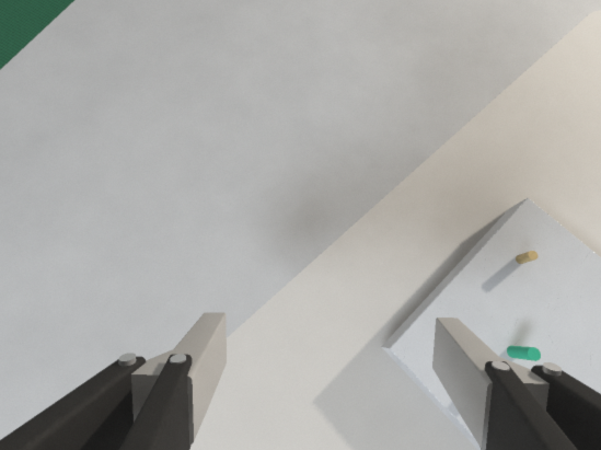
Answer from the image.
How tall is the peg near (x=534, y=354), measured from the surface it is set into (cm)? 2.1
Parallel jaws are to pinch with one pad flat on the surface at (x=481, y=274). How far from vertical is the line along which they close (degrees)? 0
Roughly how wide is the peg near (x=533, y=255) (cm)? 0.6
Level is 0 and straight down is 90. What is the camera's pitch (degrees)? 74
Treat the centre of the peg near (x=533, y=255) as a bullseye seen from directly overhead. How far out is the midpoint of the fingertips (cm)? 13.4
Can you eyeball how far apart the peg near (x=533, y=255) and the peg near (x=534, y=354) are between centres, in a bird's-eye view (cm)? 5.6
